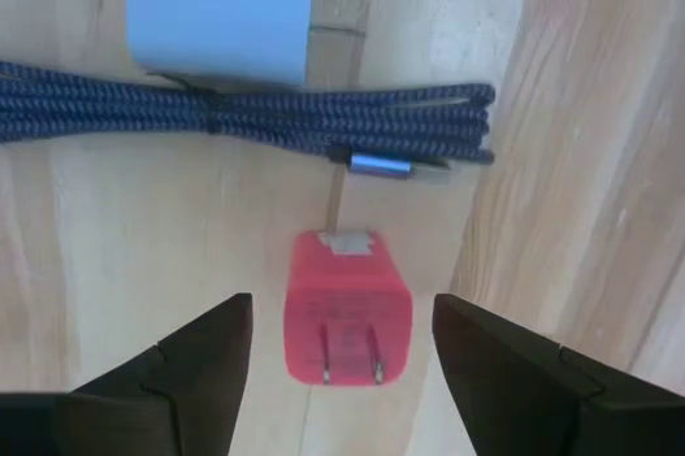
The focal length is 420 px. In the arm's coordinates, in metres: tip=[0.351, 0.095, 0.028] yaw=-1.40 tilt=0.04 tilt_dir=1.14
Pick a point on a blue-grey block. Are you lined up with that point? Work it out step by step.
Blue-grey block: pixel (222, 37)
Spot straight below the gripper: (344, 307)
Offset right in the image ≈ -0.031 m
Offset up in the image ≈ 0.066 m
Image right, in the arm's axes = (cos(yaw), sin(yaw)) = (cos(-1.40), sin(-1.40)) = (0.170, -0.985)
Image up, in the arm's axes = (-sin(yaw), cos(yaw)) = (0.985, 0.170)
Move = offset right · image right + offset up · image up = -0.031 · (0.170, -0.985) + 0.066 · (0.985, 0.170) = (0.060, 0.042) m
Target = tip + move = (0.351, 0.095) + (0.060, 0.042) = (0.411, 0.137) m
Length of the move = √(0.060² + 0.042²) = 0.073 m
Lined up (within 0.02 m)? 0.073 ≥ 0.02, so no
